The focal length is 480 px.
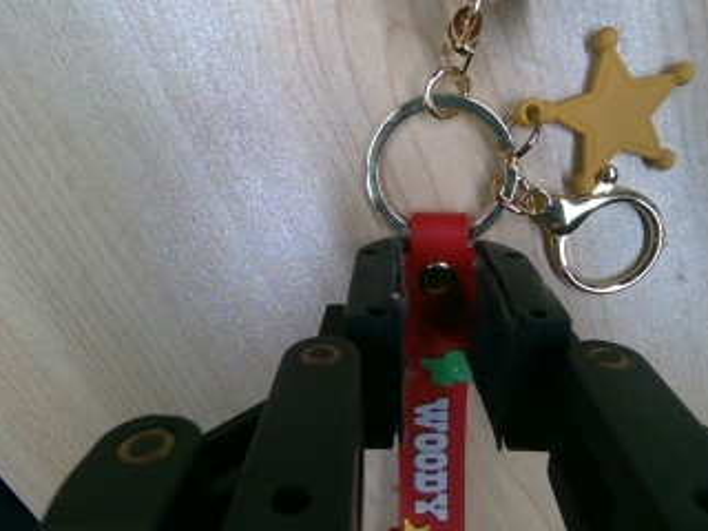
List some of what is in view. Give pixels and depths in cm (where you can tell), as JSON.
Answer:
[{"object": "metal ring", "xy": [441, 153]}, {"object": "yellow star charm", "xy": [620, 111], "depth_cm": 8.9}, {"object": "gold clasp", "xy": [605, 240], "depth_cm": 10.0}, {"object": "red strap", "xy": [436, 375], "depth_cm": 8.9}]

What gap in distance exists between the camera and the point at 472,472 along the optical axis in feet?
0.406

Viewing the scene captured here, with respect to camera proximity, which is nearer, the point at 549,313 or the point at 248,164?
the point at 549,313

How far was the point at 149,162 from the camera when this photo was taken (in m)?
0.104

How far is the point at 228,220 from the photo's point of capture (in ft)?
0.349

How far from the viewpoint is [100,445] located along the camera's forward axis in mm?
61

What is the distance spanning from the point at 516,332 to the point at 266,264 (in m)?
0.060

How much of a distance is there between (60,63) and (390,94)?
6.5 centimetres

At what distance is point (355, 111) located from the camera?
9.6cm

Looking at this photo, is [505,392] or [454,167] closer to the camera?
[505,392]

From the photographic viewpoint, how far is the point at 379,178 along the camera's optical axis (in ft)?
0.329

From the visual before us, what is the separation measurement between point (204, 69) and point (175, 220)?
32 mm

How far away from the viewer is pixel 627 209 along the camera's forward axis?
9.7 cm

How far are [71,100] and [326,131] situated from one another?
5.1cm

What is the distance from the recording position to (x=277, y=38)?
93 mm

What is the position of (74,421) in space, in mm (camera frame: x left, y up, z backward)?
(71, -40, -129)

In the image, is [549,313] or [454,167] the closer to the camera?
[549,313]

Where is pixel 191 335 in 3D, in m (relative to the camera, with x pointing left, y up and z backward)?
(0.038, -0.016, -0.117)
